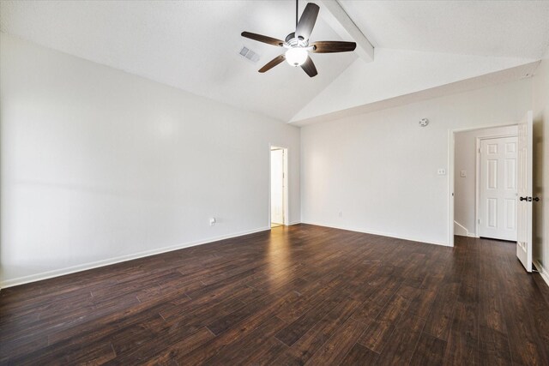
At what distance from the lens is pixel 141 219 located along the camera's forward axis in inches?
133

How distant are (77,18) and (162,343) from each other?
3470mm

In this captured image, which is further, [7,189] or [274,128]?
[274,128]

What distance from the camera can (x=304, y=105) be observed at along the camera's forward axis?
521 cm

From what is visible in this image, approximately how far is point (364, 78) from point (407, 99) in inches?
35.9

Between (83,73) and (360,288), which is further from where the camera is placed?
(83,73)

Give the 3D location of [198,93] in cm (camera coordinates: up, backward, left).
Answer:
(167, -402, 142)

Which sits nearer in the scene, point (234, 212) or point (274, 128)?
point (234, 212)

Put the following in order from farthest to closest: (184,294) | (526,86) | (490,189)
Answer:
(490,189) > (526,86) > (184,294)

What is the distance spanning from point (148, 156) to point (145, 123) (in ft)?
1.70

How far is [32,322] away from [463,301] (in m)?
3.94

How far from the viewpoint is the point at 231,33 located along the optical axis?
303cm

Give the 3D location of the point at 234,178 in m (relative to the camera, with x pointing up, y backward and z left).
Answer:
(0.09, -4.65, 0.87)

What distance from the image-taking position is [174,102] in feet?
12.3

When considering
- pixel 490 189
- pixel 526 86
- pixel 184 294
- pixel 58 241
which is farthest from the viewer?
pixel 490 189

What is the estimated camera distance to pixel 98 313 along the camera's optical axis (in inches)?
77.2

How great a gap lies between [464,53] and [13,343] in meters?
5.95

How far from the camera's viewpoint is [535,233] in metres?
3.05

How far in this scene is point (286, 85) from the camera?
4.39 m

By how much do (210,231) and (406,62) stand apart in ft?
15.6

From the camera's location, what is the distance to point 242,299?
7.08ft

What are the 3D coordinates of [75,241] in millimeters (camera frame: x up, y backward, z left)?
(-767, -2820, 2611)

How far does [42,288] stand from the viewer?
7.91ft
